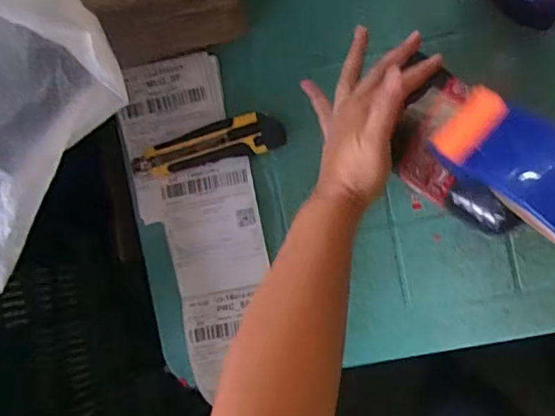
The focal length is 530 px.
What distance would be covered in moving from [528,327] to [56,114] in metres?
0.43

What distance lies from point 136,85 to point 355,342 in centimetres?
35.0

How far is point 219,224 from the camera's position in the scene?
565 millimetres

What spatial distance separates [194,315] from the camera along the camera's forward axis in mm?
569

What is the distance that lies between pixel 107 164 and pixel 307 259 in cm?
38.1

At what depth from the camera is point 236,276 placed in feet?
1.82

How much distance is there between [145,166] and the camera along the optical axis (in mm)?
583

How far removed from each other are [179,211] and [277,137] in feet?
0.43

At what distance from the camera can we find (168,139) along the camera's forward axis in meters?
0.58

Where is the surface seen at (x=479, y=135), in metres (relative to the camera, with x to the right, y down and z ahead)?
(0.149, -0.053, 0.371)

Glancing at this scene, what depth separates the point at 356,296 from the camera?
51.8cm

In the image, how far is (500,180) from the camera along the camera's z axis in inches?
13.68

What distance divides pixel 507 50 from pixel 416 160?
171mm

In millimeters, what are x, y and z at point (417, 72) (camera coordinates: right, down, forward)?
(119, -112, 435)

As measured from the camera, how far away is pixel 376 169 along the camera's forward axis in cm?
40.0

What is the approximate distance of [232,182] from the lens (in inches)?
22.29

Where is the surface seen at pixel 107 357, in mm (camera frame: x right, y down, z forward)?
(-224, 208, 763)
